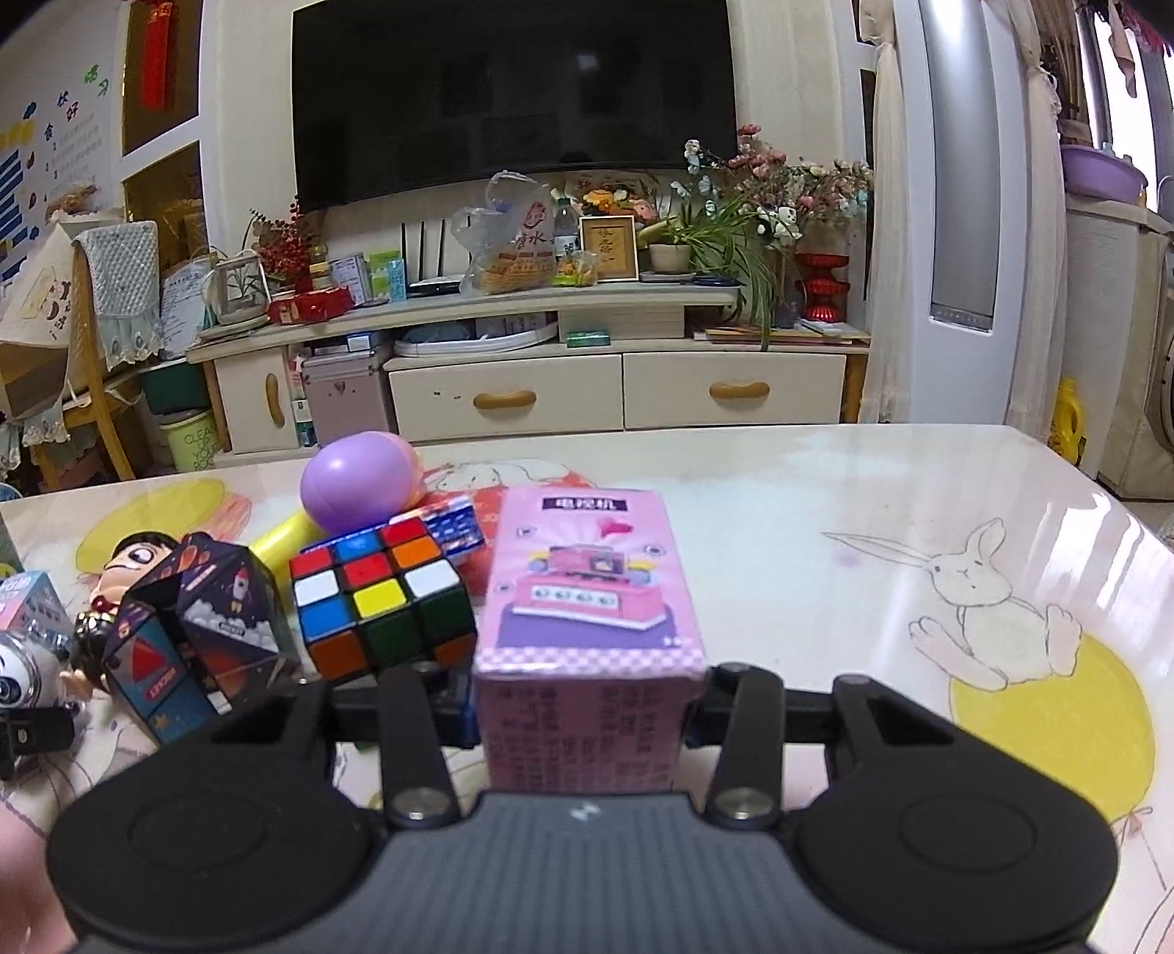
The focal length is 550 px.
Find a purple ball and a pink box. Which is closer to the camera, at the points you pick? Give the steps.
Purple ball: at (365, 478), depth: about 18.0 cm
Pink box: at (588, 667), depth: about 7.7 cm
Compare the depths: 7.7 < 18.0
Answer: pink box
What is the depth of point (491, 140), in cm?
102.5
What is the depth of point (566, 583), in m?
0.09
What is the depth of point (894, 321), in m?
0.96
